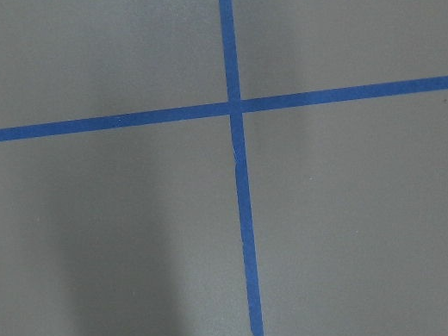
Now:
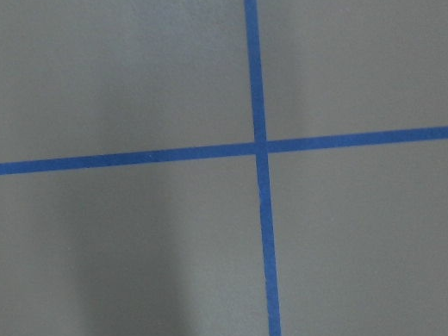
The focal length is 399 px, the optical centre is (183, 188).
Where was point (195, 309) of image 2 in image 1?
[172, 275]
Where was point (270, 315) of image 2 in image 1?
[248, 279]
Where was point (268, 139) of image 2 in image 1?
[242, 98]
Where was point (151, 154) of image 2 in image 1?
[123, 118]
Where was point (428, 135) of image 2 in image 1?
[408, 89]
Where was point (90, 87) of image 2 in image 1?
[59, 50]
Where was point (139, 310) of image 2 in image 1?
[116, 277]
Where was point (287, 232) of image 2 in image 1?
[264, 193]
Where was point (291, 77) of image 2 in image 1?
[265, 32]
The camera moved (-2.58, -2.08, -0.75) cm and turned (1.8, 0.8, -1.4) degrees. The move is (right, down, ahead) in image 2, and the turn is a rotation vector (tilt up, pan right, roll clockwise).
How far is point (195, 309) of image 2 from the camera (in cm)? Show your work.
Same point in image 1: (172, 275)
Lens distortion: small
With the camera's turn undone = (172, 275) rotated by (-1.8, -0.8, 1.4) degrees = (164, 288)
Parallax in x = 164 - 195 = -31 px
Pixels from centre = 164 - 183 = -19 px
Depth = (focal length * move right - pixels from centre * move ahead) / parallax = (399 * (-2.58) - (-19) * (-0.75)) / (-31) = (-1029.42 - 14.25) / (-31) = -1043.67 / (-31) = 33.7 cm
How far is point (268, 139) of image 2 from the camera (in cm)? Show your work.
Same point in image 1: (242, 98)
Lens distortion: small
With the camera's turn undone = (242, 98) rotated by (-1.8, -0.8, 1.4) degrees = (238, 113)
Parallax in x = 238 - 268 = -30 px
Pixels from centre = 238 - 183 = 55 px
Depth = (focal length * move right - pixels from centre * move ahead) / parallax = (399 * (-2.58) - 55 * (-0.75)) / (-30) = (-1029.42 - (-41.25)) / (-30) = -988.17 / (-30) = 32.9 cm
